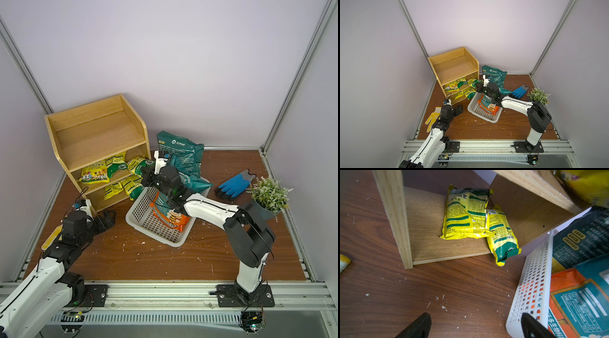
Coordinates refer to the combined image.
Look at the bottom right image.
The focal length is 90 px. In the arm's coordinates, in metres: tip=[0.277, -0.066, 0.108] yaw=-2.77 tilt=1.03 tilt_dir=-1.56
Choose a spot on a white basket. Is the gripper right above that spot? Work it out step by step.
White basket: at (533, 286)
Going straight down, the gripper lands at: (447, 310)
Offset right in the picture ≈ 0.152 m
Offset up in the picture ≈ 0.041 m
Picture right, in the arm's axes = (cos(yaw), sin(yaw)) = (cos(-2.77), sin(-2.77)) = (-0.932, -0.363)
Picture up, in the arm's axes = (-sin(yaw), cos(yaw)) = (0.363, -0.932)
Move = offset right · picture right + offset up · picture up = 0.152 · (-0.932, -0.363) + 0.041 · (0.363, -0.932) = (-0.127, -0.093) m
Goal = tip + move = (0.277, -0.066) + (-0.127, -0.093) = (0.150, -0.159) m
Distance to move = √((-0.127)² + (-0.093)²) = 0.157 m
Lined up (within 0.02 m)? 0.157 ≥ 0.02, so no
